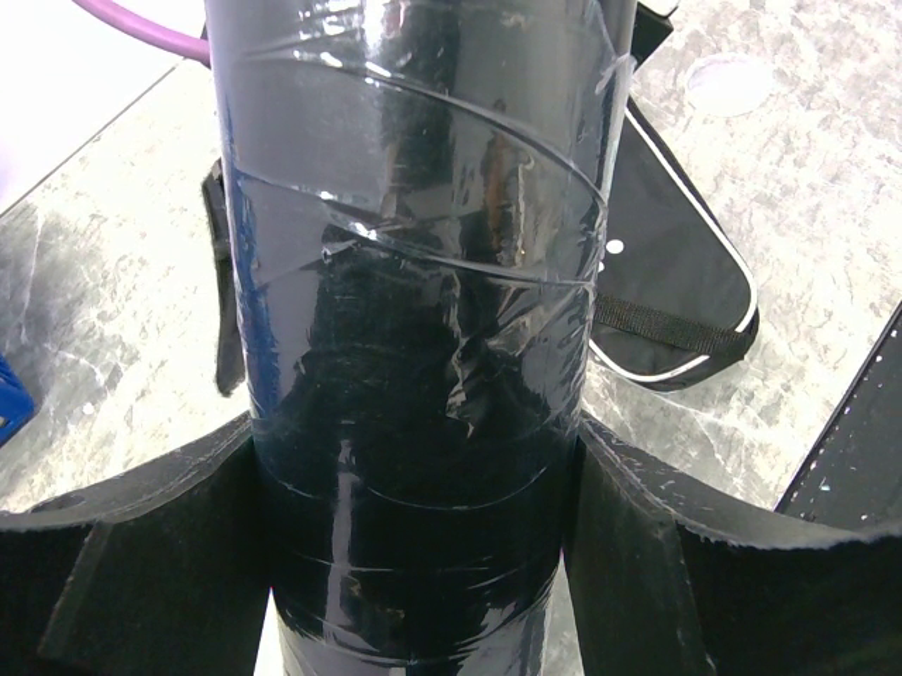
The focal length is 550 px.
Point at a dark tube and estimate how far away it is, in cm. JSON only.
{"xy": [423, 282], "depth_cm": 7.8}
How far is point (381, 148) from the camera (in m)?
0.072
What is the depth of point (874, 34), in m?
0.445
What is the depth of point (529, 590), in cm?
10.4
